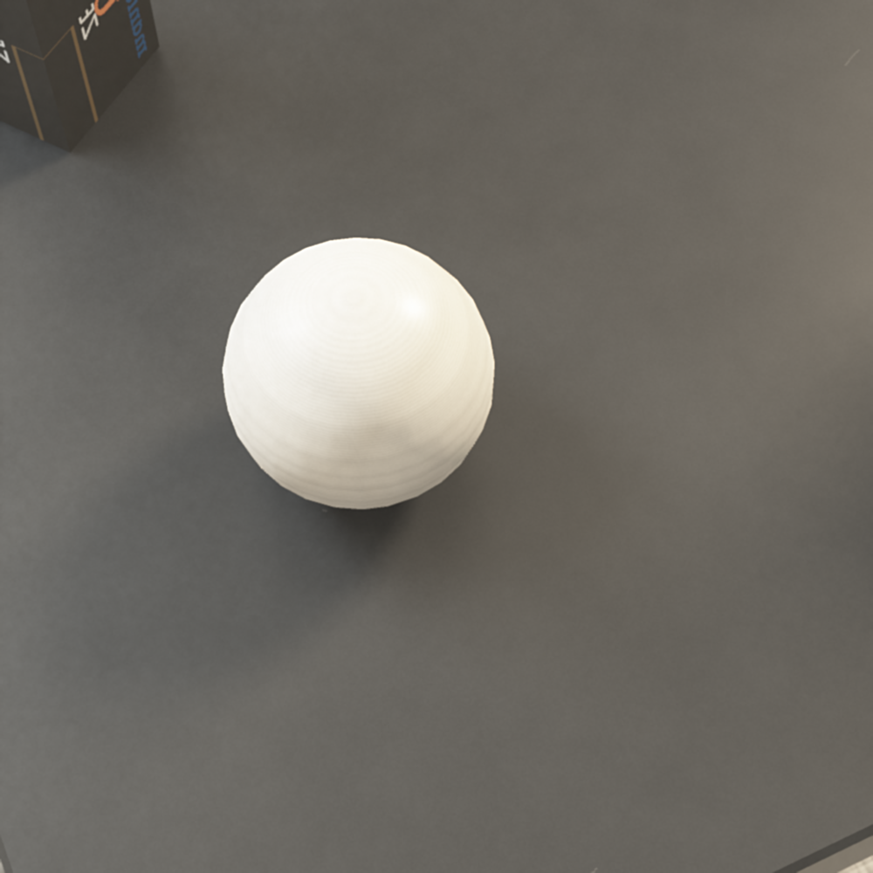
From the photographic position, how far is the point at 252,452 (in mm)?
412

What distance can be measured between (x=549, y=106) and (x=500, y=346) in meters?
0.087

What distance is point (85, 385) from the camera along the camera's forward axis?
0.459 meters

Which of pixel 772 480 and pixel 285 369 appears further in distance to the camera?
pixel 772 480

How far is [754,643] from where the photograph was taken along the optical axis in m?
0.422

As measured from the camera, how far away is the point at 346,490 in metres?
0.404

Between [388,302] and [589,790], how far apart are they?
124mm

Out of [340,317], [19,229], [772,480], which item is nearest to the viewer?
[340,317]

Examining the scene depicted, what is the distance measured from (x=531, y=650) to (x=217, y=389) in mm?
112

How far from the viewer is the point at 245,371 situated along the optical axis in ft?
1.313

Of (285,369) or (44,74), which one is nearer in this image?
(285,369)

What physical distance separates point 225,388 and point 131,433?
50mm

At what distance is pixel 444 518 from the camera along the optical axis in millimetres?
439

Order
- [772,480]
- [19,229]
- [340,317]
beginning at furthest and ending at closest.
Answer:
1. [19,229]
2. [772,480]
3. [340,317]

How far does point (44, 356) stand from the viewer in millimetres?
464

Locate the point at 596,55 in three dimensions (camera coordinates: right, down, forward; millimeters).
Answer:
(49, -116, 518)

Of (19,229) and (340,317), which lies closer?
(340,317)

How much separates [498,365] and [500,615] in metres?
0.074

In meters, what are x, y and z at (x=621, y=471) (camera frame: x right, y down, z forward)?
(0.048, 0.009, 0.446)

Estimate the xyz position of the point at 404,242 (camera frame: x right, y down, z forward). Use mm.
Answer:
(-9, -55, 483)

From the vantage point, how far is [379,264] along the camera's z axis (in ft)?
1.314

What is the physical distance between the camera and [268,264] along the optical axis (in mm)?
479

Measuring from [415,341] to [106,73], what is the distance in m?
0.163
